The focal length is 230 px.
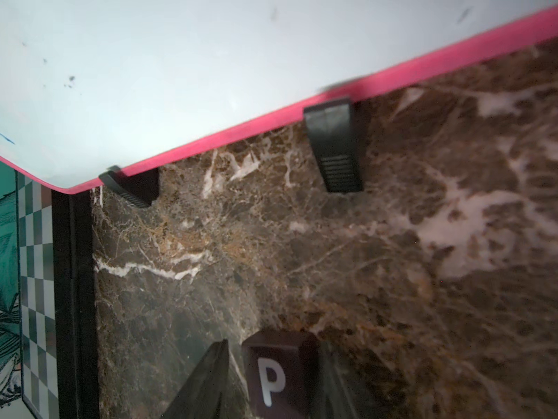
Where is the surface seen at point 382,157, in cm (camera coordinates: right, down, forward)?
(3.7, -1.7, 8.7)

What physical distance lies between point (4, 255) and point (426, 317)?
0.471 meters

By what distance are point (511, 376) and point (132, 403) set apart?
243mm

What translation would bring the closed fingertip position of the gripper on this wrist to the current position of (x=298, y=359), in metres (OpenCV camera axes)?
(0.010, 0.000, -0.007)

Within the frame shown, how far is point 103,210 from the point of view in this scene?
0.695 ft

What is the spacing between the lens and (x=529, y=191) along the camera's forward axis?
0.067m

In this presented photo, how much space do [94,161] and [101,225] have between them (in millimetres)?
99

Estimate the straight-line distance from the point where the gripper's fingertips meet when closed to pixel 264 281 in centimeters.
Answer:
2.9

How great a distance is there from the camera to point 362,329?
9.0 centimetres

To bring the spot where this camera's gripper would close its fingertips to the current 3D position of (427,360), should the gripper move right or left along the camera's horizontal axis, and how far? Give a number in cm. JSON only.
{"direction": "right", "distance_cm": 5.2}

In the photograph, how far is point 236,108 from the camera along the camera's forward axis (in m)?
0.087

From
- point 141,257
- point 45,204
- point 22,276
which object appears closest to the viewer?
point 141,257

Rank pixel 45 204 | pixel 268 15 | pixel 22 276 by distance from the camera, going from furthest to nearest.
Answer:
pixel 22 276, pixel 45 204, pixel 268 15

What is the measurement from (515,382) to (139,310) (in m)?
0.210

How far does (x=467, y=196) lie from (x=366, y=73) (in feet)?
0.153

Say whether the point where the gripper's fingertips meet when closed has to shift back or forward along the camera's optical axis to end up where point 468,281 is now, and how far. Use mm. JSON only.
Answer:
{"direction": "back", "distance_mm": 20}

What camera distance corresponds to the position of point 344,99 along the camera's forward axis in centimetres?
6.1

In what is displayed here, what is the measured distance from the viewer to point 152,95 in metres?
0.091

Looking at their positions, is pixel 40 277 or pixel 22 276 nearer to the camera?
pixel 40 277

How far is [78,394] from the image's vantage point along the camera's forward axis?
7.96 inches

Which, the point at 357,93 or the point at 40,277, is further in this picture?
the point at 40,277

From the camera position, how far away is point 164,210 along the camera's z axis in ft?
0.525

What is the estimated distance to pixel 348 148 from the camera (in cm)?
6.8

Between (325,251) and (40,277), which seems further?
(40,277)

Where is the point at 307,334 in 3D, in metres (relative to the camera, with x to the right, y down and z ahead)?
(0.012, 0.049, 0.098)

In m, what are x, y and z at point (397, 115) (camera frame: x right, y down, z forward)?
(0.041, -0.031, 0.085)

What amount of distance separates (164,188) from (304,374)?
5.34 inches
